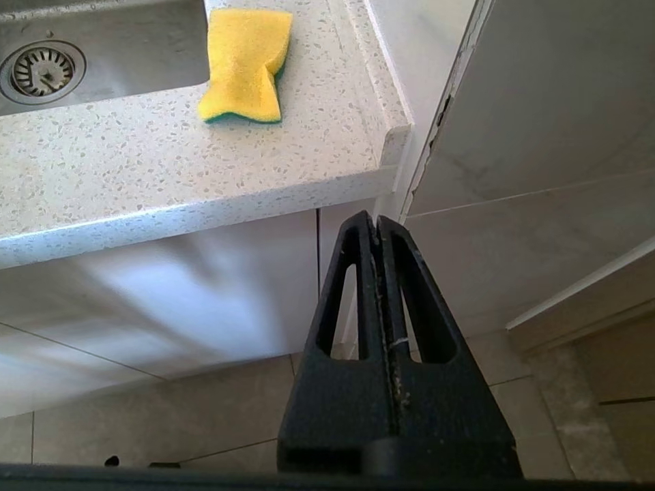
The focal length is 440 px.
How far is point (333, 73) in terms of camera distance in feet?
1.106

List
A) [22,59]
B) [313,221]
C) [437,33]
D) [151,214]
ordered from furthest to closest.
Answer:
[22,59], [313,221], [151,214], [437,33]

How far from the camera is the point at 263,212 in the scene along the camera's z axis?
0.323 metres

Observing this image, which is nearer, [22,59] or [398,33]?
[398,33]

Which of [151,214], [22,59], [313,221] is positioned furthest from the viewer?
[22,59]

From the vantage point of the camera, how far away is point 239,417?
3.320 feet

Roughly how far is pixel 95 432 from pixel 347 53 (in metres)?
1.046

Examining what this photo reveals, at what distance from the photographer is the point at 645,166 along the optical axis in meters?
0.365

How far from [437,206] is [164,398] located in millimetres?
919

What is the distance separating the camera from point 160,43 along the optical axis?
62.0 centimetres

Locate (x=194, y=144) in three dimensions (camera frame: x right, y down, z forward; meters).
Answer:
(-0.094, -0.071, 0.311)

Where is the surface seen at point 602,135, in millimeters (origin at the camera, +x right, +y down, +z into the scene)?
(190, -76, 299)

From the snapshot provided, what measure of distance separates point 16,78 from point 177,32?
0.225 m

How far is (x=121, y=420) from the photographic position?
3.306ft

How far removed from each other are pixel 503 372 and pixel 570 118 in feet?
2.987

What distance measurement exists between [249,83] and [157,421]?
3.046ft

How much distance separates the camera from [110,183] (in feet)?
0.976

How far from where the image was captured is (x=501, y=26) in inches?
7.48

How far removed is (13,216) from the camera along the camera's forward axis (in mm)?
285

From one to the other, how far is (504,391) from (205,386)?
71.2 centimetres

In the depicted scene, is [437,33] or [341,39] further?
[341,39]

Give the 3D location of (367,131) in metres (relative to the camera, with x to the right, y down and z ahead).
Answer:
(0.029, -0.082, 0.317)
